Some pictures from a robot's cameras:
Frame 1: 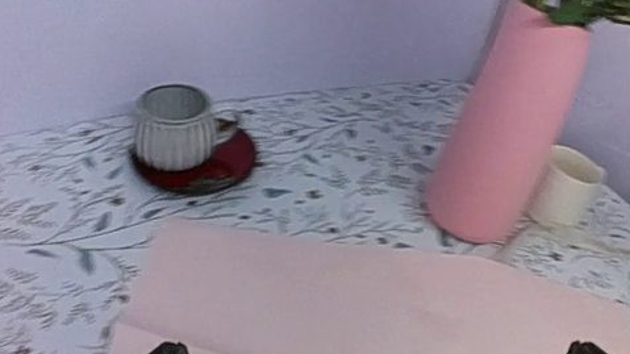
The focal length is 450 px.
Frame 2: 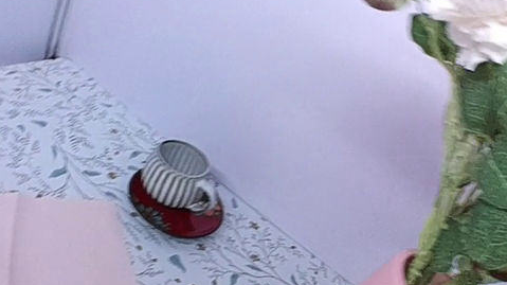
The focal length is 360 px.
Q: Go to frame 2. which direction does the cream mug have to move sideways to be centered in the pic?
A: right
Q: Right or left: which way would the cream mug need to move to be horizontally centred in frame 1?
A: right
